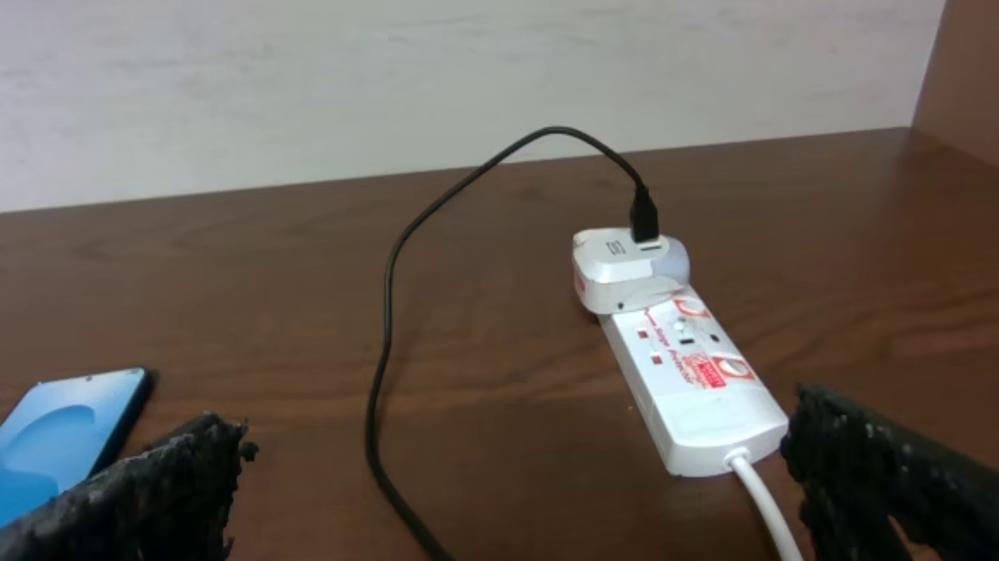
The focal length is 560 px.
Determine if the phone is positioned left of the end effector. (Y/N) Answer: Y
In the direction the gripper is pointing, how far off is the phone, in cm? Answer: The approach-axis offset between the TCP and the phone is 15.9 cm.
